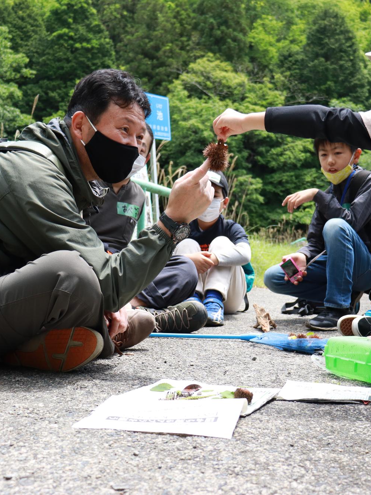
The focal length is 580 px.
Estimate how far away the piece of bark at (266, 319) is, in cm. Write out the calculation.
Endpoints: (252, 304), (269, 330)
True size ≈ 22.7 cm
Size in the image = √((269 - 252)² + (330 - 304)²) = 31 px
Depth = focal length · true size / size in the image = 580 · 22.7 / 31 = 424.7 cm
